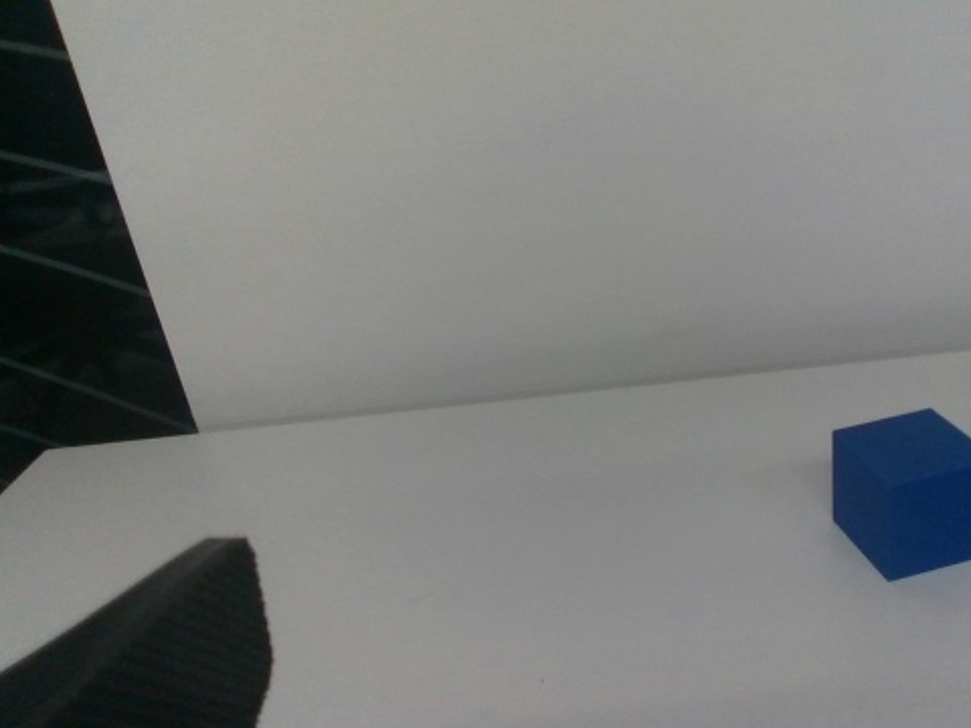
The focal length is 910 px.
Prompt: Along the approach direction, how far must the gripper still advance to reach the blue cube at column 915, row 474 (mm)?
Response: Close to 242mm.

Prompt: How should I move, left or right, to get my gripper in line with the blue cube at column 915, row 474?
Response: Confirmed: right.

